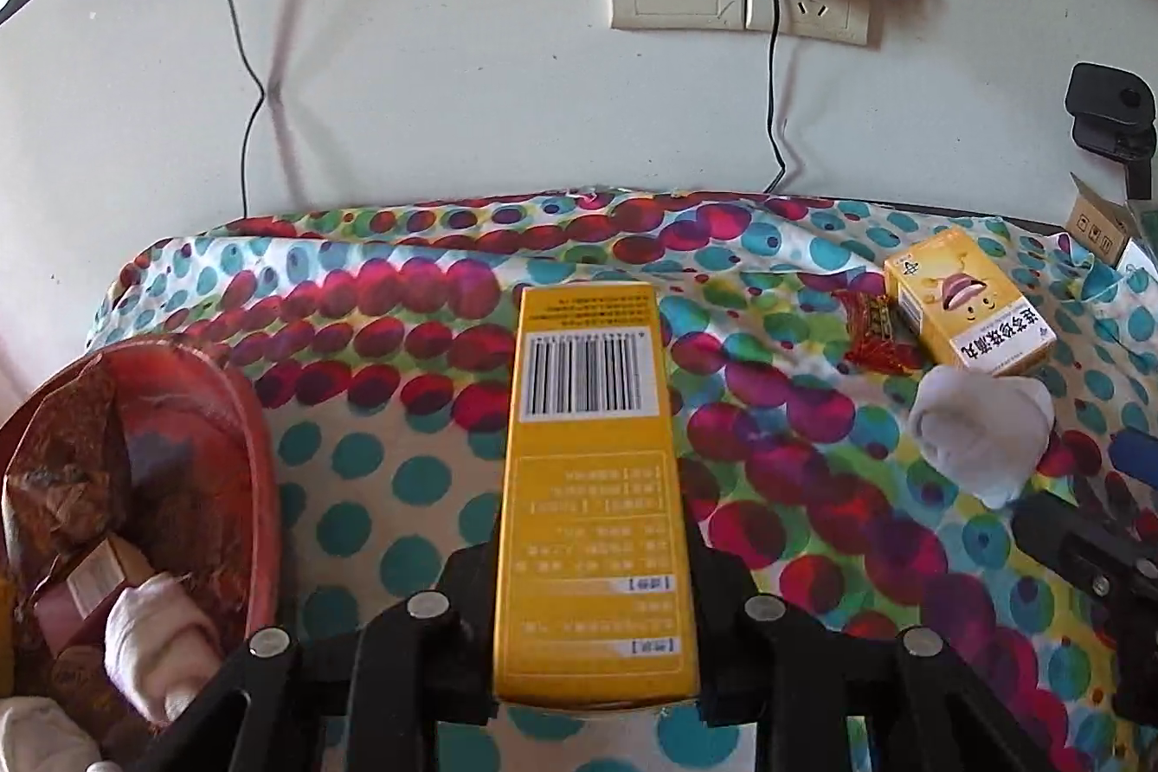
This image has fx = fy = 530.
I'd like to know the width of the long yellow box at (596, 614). ~2.7cm
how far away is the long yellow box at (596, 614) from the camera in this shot ~6.8cm
